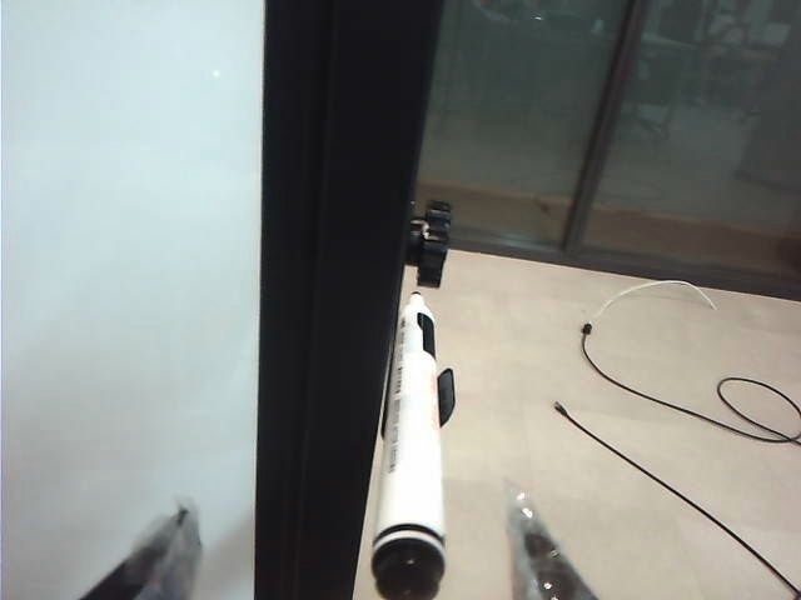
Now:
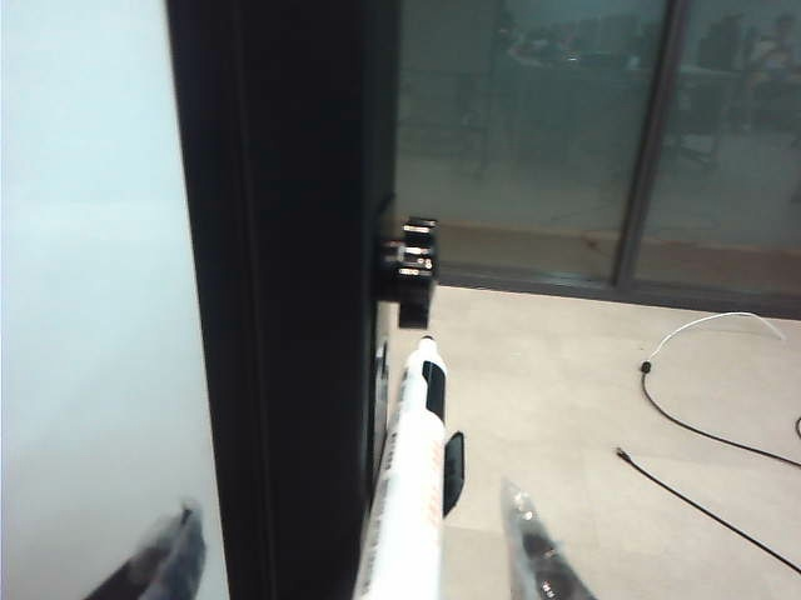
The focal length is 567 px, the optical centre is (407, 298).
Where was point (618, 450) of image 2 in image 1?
[556, 404]
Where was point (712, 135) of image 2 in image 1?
[666, 108]
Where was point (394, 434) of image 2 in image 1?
[400, 368]
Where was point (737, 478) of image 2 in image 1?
[662, 432]
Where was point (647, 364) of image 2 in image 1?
[588, 326]
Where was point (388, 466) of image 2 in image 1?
[398, 391]
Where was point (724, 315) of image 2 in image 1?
[662, 283]
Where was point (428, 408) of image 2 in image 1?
[424, 349]
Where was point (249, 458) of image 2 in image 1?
[288, 381]
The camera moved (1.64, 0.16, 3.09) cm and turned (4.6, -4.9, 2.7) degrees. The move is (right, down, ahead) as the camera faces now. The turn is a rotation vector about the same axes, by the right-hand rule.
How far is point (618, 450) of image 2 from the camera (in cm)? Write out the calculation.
Same point in image 1: (556, 404)
Lens distortion: small
Without the rotation = (556, 404) rotated by (-4.6, 4.9, -2.7) degrees = (619, 447)
Shift in y = 447 - 450 = -3 px, too small to triangulate
Depth ≈ 143.7 cm
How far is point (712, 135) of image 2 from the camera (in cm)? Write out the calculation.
Same point in image 1: (666, 108)
Lens distortion: small
Without the rotation = (666, 108) rotated by (-4.6, 4.9, -2.7) degrees = (711, 137)
Shift in y = 137 - 135 = 2 px, too small to triangulate
Depth ≈ 191.6 cm
